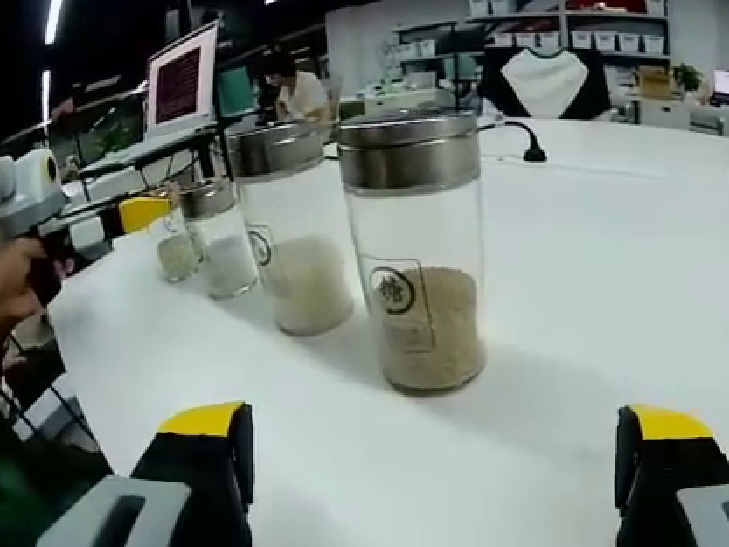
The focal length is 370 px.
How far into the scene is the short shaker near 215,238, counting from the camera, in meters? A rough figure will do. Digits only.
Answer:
0.26
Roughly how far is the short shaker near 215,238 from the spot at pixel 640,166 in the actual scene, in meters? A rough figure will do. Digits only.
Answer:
0.56
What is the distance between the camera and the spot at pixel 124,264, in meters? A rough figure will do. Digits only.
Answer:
0.40
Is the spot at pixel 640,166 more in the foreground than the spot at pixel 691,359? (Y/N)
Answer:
N
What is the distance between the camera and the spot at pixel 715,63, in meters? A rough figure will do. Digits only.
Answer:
2.29
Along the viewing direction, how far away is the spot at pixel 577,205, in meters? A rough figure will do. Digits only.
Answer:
0.33
